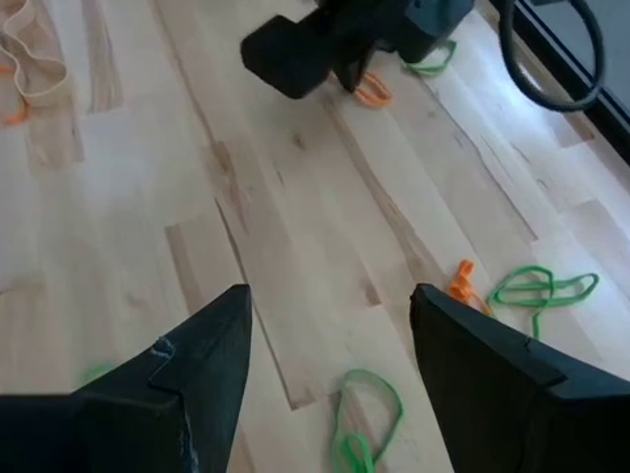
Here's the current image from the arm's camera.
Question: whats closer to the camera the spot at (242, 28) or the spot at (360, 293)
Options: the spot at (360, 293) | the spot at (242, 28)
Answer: the spot at (360, 293)

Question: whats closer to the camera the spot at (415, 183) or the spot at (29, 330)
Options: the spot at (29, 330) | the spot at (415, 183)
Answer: the spot at (29, 330)

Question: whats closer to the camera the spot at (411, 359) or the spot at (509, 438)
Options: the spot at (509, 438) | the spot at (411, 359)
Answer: the spot at (509, 438)

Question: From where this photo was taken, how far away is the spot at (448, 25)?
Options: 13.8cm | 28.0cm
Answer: 28.0cm

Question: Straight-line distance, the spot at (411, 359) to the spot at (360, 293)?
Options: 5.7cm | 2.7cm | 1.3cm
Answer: 5.7cm

